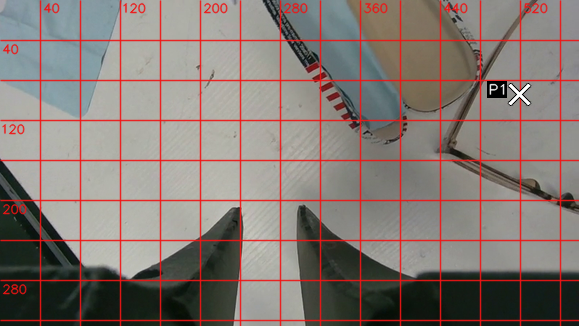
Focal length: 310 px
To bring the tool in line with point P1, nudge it right.
